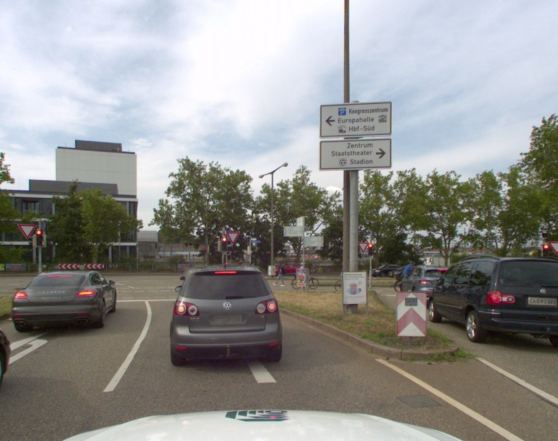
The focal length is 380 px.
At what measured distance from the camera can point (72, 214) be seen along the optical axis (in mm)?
40127

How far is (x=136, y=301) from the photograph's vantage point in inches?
589

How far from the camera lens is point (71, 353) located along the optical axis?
621cm

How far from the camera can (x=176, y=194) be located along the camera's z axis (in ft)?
141

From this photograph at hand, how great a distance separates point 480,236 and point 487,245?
3384 millimetres

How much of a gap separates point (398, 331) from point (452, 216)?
181 ft

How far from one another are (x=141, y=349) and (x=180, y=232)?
120ft

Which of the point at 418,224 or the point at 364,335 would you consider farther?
the point at 418,224

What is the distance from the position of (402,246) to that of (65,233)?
43.0 meters

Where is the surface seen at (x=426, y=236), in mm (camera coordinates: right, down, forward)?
(22380, 2645, 60221)

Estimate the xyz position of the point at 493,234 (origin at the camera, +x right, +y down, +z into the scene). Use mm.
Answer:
(32724, 2406, 61195)

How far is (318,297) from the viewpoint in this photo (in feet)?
51.3

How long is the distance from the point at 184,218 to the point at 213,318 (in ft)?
128

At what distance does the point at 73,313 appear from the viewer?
7.83m

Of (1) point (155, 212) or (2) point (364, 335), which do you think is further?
(1) point (155, 212)

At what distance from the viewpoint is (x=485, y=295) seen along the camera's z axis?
23.9 ft

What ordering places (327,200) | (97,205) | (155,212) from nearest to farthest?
(97,205) → (155,212) → (327,200)

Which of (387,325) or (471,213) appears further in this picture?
(471,213)

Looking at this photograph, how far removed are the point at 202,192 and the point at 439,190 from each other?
3536cm

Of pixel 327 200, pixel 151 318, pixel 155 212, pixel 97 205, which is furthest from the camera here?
pixel 327 200

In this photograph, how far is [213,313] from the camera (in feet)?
17.5

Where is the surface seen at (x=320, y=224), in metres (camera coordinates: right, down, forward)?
(5.04, 0.64, 48.91)

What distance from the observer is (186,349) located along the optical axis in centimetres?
515
